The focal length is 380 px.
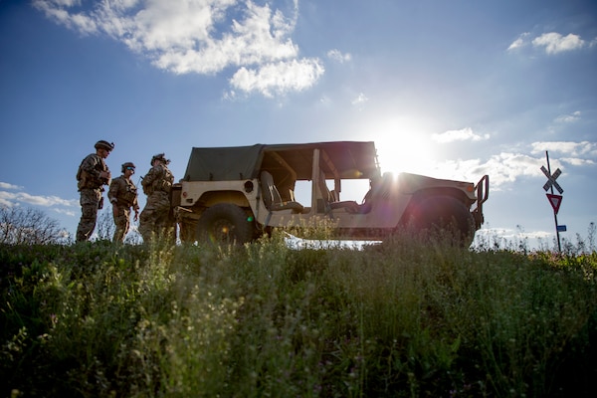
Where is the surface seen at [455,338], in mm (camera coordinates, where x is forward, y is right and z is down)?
(3037, 1255, 1120)

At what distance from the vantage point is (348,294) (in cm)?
325

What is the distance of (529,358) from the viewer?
2389 mm

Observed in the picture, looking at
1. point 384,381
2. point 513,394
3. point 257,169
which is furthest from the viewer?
point 257,169

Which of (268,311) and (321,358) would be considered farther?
(321,358)

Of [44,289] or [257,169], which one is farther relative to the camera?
[257,169]

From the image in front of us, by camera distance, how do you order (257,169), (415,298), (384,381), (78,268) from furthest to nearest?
(257,169) → (78,268) → (415,298) → (384,381)

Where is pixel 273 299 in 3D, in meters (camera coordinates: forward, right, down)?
(2.46, -0.16, 0.66)

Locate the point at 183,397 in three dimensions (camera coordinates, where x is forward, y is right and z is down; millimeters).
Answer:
(1857, -563, 973)

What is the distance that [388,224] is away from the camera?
255 inches

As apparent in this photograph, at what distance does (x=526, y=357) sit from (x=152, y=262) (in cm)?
277

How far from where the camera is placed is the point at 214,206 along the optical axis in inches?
292

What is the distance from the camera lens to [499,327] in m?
2.58

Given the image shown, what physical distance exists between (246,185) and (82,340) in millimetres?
4935

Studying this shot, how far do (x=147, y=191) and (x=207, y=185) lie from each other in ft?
6.67

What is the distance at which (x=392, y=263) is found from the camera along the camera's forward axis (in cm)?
351

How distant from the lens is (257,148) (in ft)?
24.8

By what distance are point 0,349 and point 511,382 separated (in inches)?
138

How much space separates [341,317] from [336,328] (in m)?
0.10

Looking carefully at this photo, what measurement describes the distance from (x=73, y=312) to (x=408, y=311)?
8.40 feet

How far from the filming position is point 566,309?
258 cm

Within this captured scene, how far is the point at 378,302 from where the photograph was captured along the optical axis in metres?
3.14

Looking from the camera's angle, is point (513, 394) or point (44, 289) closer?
point (513, 394)
